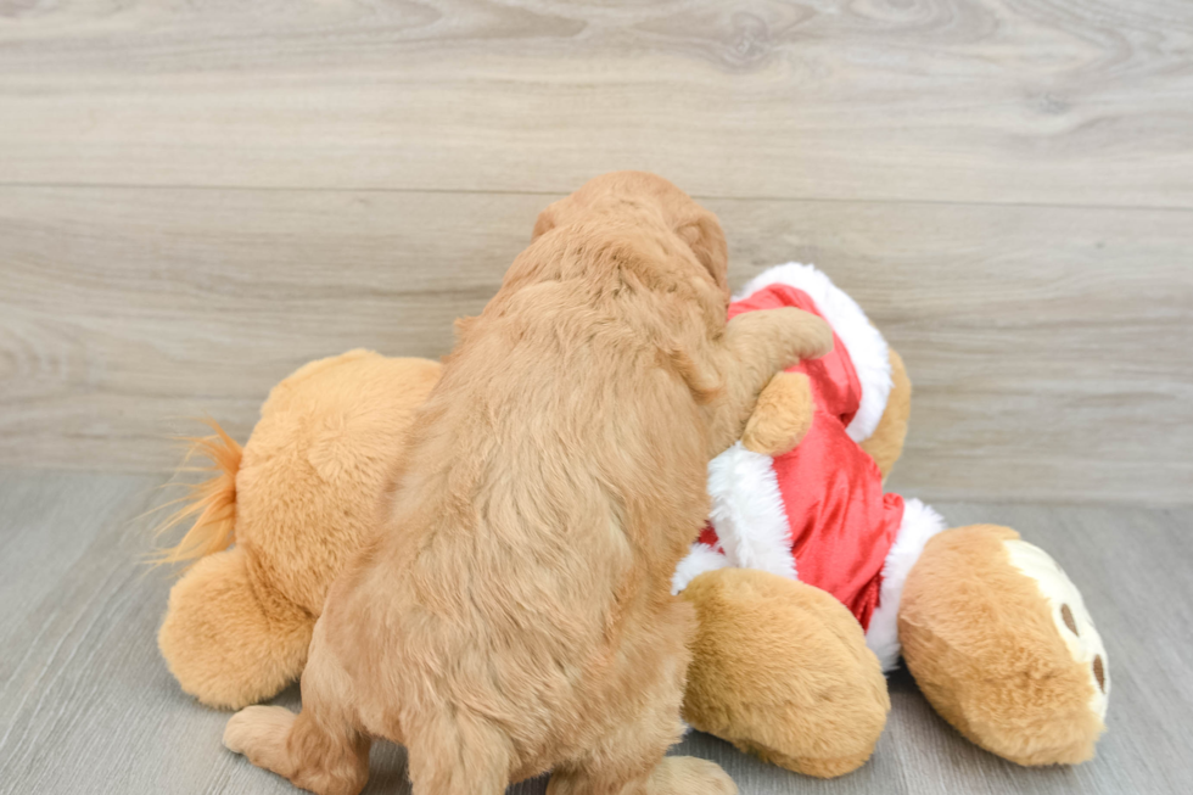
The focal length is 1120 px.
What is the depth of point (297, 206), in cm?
71.7
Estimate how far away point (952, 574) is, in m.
0.584
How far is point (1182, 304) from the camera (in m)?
0.727
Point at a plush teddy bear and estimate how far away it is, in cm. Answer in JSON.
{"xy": [743, 572], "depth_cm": 57.7}
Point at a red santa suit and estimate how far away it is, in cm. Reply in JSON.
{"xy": [821, 475], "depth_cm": 59.2}
